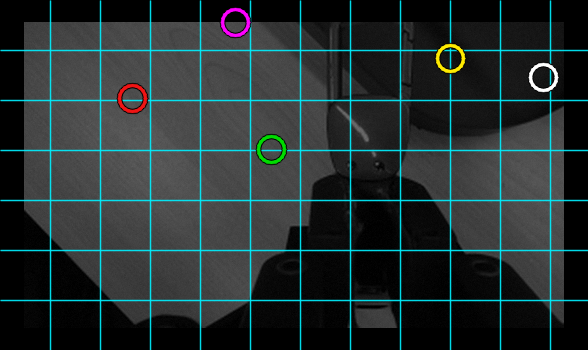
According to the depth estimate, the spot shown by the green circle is 228 mm from the camera.
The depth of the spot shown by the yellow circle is 218 mm.
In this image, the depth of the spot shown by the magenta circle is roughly 235 mm.
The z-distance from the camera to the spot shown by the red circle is 240 mm.
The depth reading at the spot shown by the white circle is 211 mm.
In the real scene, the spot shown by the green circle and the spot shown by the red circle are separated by 88 mm, point to point.
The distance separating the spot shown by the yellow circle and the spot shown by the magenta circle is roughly 128 mm.
